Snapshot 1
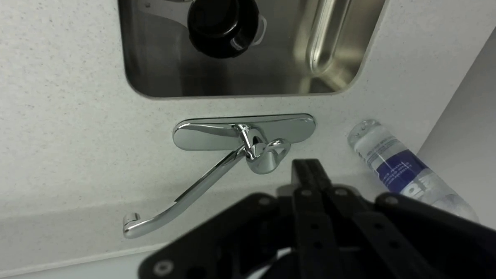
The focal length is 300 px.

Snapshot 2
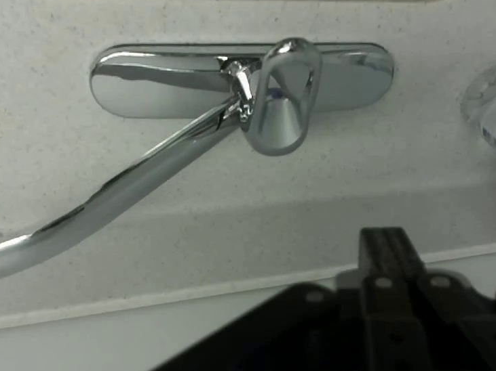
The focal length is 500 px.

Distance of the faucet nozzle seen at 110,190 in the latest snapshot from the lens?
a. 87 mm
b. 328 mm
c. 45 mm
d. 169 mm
b.
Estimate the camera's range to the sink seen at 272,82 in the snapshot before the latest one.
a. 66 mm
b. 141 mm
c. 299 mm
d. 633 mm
d.
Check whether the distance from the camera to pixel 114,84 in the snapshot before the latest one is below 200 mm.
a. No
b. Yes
a.
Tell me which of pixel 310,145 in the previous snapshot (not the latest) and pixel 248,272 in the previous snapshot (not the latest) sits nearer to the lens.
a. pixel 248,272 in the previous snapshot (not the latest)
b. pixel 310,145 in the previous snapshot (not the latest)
a.
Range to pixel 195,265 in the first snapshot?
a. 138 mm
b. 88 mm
b.
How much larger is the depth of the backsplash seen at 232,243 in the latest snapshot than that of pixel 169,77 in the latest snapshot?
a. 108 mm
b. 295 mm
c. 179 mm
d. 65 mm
d.
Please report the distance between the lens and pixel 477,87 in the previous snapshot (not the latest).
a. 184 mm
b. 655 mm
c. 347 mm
b.
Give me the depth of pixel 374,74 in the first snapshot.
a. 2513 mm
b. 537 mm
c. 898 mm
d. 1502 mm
b.
